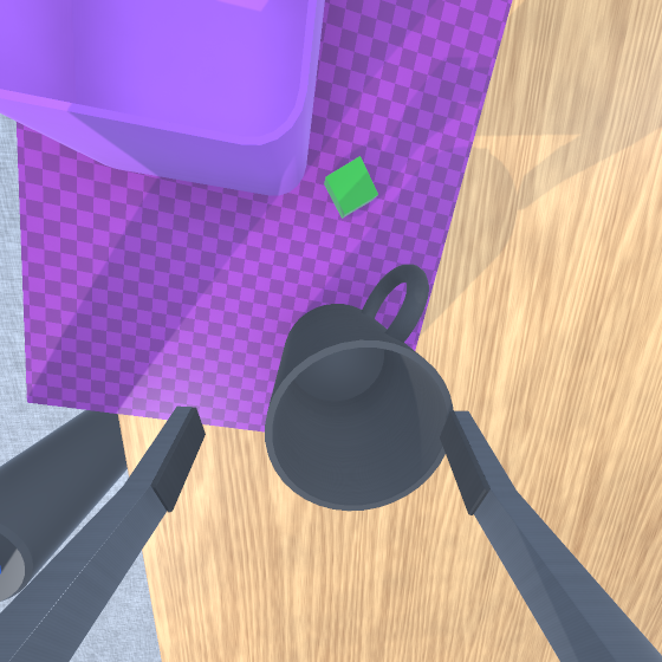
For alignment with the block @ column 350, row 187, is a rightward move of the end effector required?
Yes.
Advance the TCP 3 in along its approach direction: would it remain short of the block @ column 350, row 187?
Yes.
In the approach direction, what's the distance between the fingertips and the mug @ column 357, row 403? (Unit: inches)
Approximately 2.9 in.
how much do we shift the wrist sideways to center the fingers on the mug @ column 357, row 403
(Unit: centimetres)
Right 2.3 cm.
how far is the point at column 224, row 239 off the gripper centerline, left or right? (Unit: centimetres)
Left 7.0 cm.
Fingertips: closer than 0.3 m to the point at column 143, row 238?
Yes.
